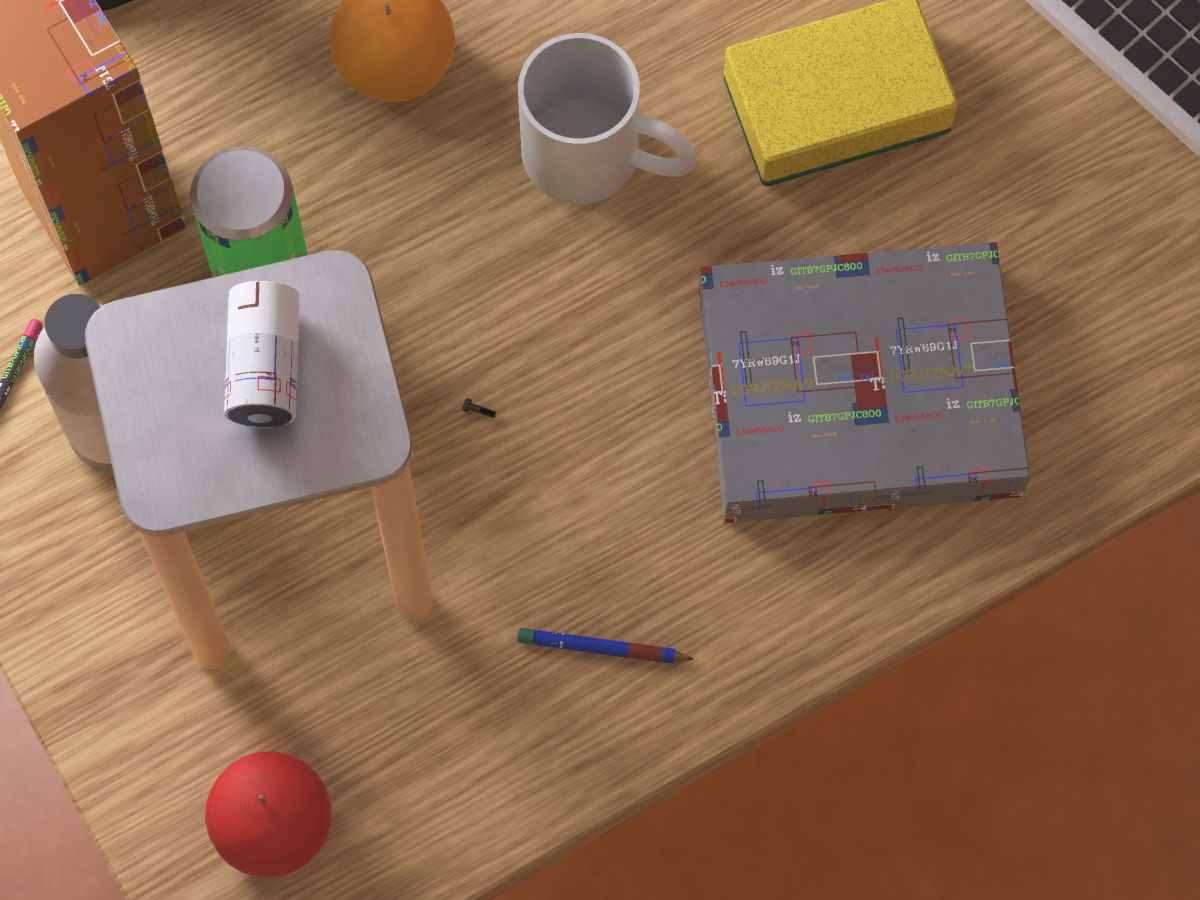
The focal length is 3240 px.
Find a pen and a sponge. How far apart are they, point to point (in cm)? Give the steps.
Pen: pixel (601, 646), depth ≈ 172.5 cm
Sponge: pixel (839, 90), depth ≈ 179.9 cm
Difference in the image plane ≈ 33.1 cm
Depth difference = 179.9 - 172.5 = 7.4 cm
Total distance = √(difference in the image plane² + depth difference²) = √(33.1² + 7.4²) = 33.9 cm
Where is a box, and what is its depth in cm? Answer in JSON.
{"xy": [82, 135], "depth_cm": 164.9}
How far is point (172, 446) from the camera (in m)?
1.512
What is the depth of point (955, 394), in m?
1.743
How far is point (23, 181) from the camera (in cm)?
176.1
